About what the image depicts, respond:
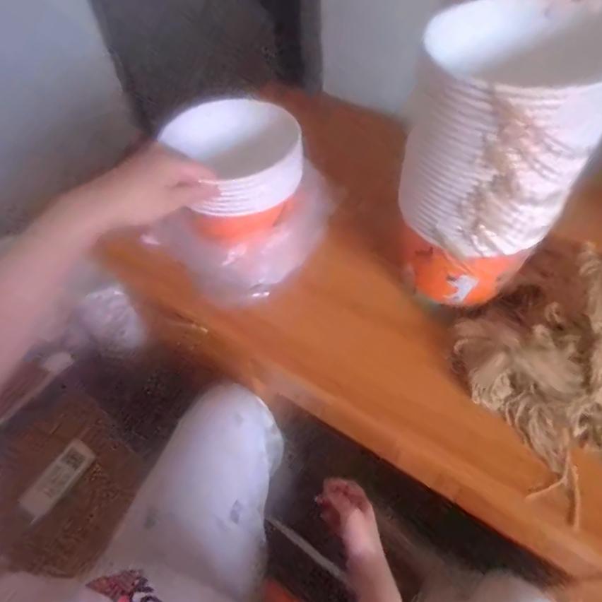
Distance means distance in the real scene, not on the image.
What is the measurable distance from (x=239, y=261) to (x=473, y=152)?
31.0 centimetres

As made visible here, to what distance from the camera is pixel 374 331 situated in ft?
1.93

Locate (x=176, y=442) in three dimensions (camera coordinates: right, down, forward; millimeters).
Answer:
(-188, 214, 663)

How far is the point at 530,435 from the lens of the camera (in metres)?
0.46

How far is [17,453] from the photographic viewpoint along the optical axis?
830mm

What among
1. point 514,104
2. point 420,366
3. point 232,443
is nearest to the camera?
point 514,104

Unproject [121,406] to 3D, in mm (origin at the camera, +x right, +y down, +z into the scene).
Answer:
(-377, 221, 919)

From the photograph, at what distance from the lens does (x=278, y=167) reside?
502 mm

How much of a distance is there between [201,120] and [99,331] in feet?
1.75

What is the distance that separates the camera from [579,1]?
395 millimetres

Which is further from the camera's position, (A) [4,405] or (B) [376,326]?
(A) [4,405]

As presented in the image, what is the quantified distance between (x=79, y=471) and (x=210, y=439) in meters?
0.30

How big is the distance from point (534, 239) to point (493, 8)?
0.721 feet

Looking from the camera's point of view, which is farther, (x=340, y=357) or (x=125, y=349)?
(x=125, y=349)

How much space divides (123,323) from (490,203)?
775 millimetres

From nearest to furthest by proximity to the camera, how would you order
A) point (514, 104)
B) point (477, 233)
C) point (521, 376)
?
point (514, 104), point (477, 233), point (521, 376)

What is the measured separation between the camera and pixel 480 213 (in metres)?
0.41

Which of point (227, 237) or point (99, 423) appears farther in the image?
point (99, 423)

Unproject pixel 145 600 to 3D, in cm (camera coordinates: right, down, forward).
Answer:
(-11.6, 22.2, 32.6)

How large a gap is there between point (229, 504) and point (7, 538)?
1.274ft

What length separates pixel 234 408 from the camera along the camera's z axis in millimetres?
685

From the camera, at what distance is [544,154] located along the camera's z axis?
346 millimetres

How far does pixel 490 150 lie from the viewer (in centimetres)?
35.2
